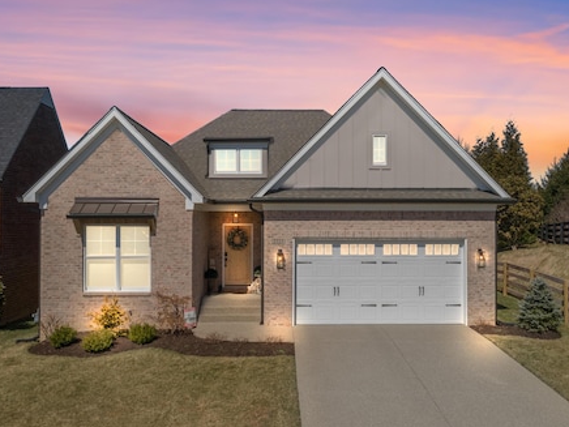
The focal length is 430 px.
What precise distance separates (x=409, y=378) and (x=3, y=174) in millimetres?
15456

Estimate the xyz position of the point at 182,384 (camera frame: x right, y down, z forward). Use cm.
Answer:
(-230, 385, 975)

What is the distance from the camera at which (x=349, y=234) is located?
13930 mm

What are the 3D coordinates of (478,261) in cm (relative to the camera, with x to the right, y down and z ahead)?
(632, 157, 1394)

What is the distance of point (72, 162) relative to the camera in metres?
13.7

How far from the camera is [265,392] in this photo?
922 centimetres

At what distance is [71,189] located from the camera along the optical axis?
13.7 meters

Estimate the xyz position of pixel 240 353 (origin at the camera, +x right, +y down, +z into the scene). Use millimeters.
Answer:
(-1156, 3702, 11453)

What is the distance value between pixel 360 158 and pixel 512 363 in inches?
289

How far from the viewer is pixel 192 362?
10958 mm

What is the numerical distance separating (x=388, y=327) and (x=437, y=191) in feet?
15.5

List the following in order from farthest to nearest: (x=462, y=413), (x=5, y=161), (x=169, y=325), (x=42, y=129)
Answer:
(x=42, y=129), (x=5, y=161), (x=169, y=325), (x=462, y=413)

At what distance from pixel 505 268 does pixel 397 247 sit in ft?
30.7

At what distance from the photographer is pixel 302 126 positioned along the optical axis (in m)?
20.2

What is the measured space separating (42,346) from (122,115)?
24.0ft

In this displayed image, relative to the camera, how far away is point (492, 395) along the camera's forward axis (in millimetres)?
9144

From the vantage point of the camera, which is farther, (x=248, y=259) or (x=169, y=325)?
(x=248, y=259)

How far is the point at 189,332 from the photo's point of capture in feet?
43.3

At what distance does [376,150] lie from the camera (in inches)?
565

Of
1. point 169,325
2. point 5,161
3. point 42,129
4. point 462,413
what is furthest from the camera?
point 42,129

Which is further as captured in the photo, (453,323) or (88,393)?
(453,323)

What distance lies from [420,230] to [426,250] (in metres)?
0.73

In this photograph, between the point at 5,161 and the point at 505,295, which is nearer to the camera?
the point at 5,161
